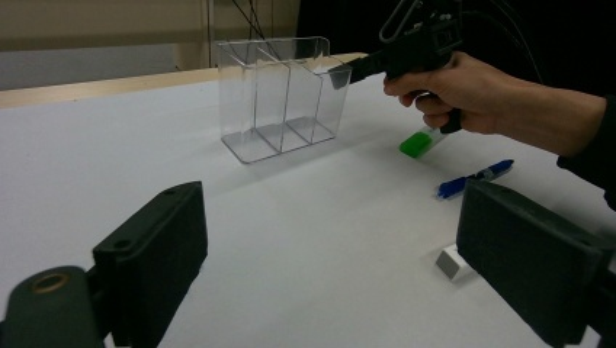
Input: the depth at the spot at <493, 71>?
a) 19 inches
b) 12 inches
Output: b
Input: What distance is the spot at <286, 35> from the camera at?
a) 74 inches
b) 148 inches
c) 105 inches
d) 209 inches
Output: a
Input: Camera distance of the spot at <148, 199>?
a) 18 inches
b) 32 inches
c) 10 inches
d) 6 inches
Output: c
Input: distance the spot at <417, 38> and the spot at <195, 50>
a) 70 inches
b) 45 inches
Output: a
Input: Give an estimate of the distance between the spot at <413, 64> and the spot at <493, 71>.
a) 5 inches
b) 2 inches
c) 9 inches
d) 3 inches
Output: d
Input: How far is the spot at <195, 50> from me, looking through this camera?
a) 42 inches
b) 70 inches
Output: b
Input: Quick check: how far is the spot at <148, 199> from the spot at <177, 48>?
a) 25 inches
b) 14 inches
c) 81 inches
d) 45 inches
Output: c
